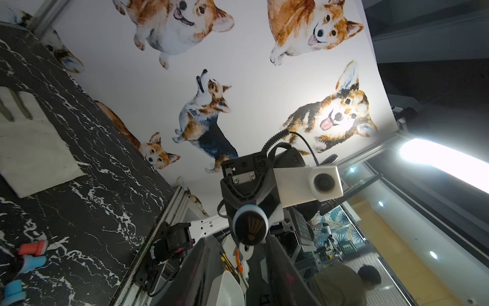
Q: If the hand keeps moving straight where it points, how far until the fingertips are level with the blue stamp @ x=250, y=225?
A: 39 millimetres
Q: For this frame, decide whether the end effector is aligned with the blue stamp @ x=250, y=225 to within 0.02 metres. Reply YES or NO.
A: NO
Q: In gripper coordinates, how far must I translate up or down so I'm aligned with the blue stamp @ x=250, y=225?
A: 30 millimetres down
